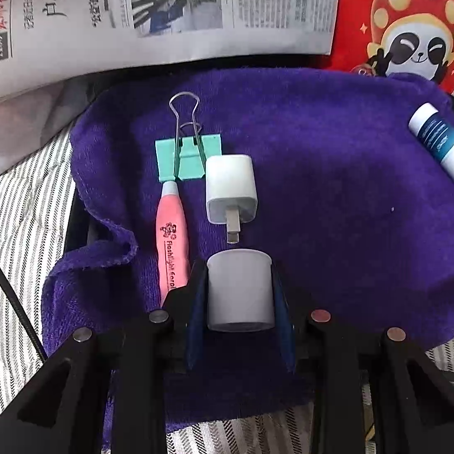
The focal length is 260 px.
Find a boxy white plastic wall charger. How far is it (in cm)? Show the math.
Location: (230, 189)
Edge pixels: (205, 199), (256, 198)
Span in pixels = sqrt((256 - 205)^2 + (199 - 198)^2) = 51 px
Physical span ≈ 2.5 cm
Distance from the camera = focal length * physical span / span in pixels = 260 * 2.5 / 51 = 12.7 cm
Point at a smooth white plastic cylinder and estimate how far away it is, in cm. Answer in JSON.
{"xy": [240, 290], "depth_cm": 9.8}
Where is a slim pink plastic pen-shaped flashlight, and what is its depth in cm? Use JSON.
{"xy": [172, 247], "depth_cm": 12.4}
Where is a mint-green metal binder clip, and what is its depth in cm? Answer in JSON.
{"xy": [188, 160], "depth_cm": 15.4}
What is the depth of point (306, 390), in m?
0.094
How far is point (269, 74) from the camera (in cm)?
18.1
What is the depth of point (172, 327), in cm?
7.5
